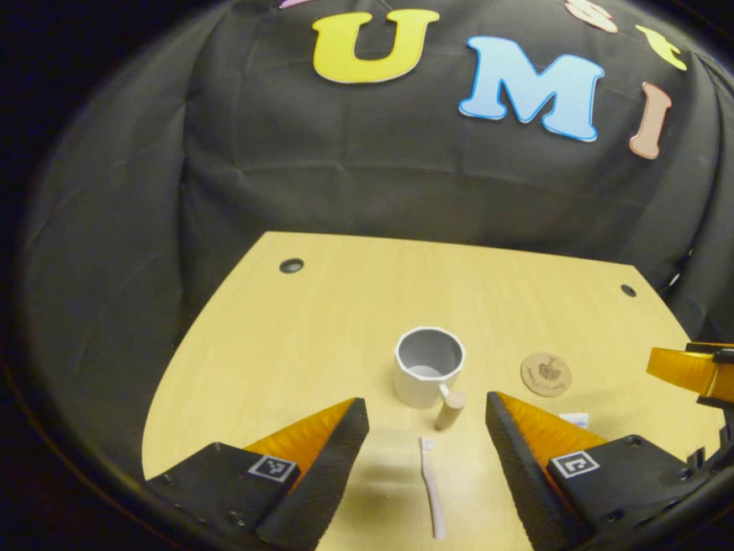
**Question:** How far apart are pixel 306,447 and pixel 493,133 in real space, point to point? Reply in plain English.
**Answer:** roughly 32.9 inches

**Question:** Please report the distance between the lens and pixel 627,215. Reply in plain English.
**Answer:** 23.8 inches, roughly.

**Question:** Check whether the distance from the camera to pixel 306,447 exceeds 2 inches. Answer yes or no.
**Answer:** yes

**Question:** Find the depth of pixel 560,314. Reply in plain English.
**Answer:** Its depth is about 17.3 inches.

